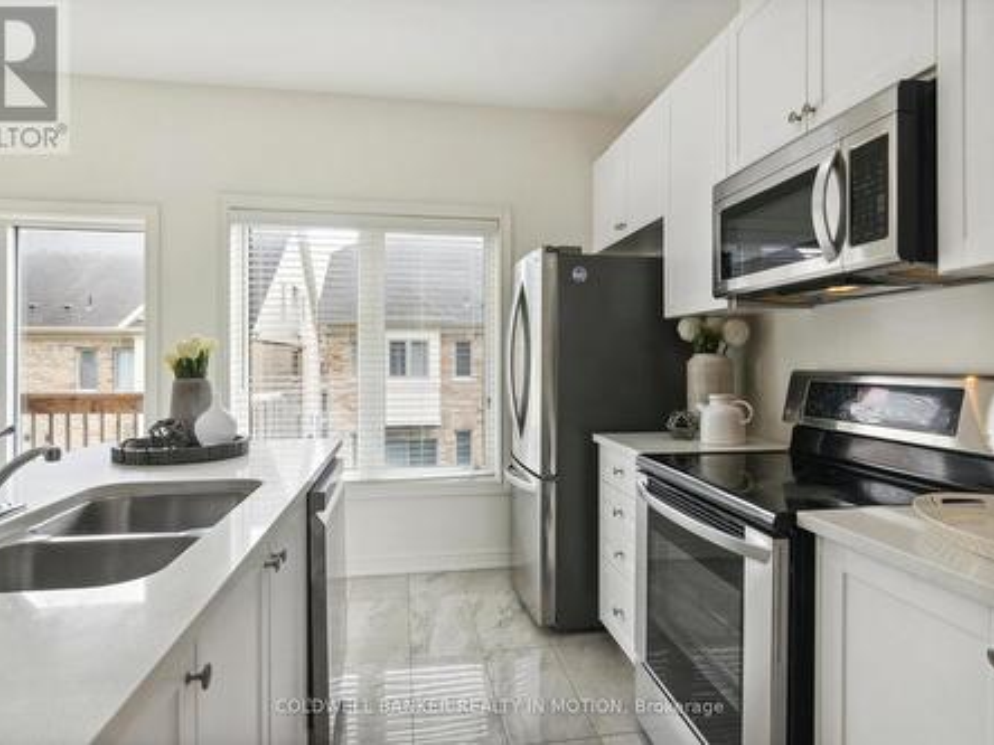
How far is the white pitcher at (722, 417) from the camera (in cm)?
212.9
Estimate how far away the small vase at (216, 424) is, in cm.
183.2
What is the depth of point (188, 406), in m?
1.94
